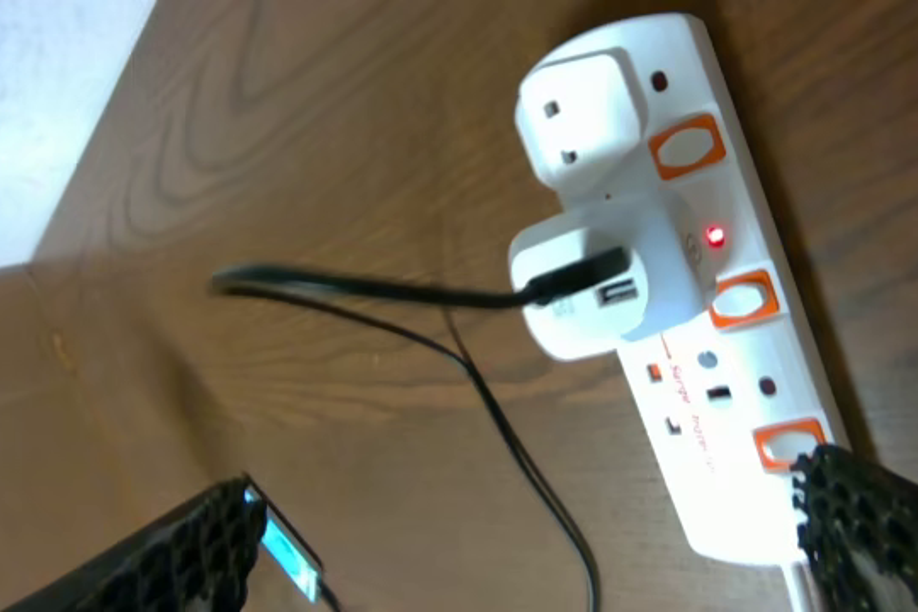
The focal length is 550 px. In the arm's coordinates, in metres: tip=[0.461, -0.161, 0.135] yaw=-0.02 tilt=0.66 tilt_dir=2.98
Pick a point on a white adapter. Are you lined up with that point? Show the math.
White adapter: at (645, 300)
Going straight down, the gripper lands at: (733, 310)
Offset right in the image ≈ -0.017 m
Offset up in the image ≈ 0.010 m
Image right, in the arm's axes = (cos(yaw), sin(yaw)) = (cos(-0.02), sin(-0.02)) = (1.000, -0.020)
Image up, in the arm's axes = (-sin(yaw), cos(yaw)) = (0.020, 1.000)
Move = offset right * image right + offset up * image up = -0.017 * (1.000, -0.020) + 0.010 * (0.020, 1.000) = (-0.017, 0.010) m
Target = tip + move = (0.461, -0.161) + (-0.017, 0.010) = (0.444, -0.151) m
Distance to move = sqrt((-0.017)^2 + 0.010^2) = 0.01972 m
Lined up (within 0.02 m)? 0.01972 < 0.02, so yes
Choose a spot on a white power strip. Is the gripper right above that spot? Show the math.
White power strip: at (728, 383)
Going straight down, the gripper lands at: (733, 310)
Offset right in the image ≈ 0.003 m
Offset up in the image ≈ -0.027 m
Image right, in the arm's axes = (cos(yaw), sin(yaw)) = (cos(-0.02), sin(-0.02)) = (1.000, -0.020)
Image up, in the arm's axes = (-sin(yaw), cos(yaw)) = (0.020, 1.000)
Move = offset right * image right + offset up * image up = 0.003 * (1.000, -0.020) + (-0.027) * (0.020, 1.000) = (0.002, -0.027) m
Target = tip + move = (0.461, -0.161) + (0.002, -0.027) = (0.463, -0.188) m
Distance to move = sqrt(0.002^2 + (-0.027)^2) = 0.027 m
Lined up (within 0.02 m)? 0.027 >= 0.02, so no
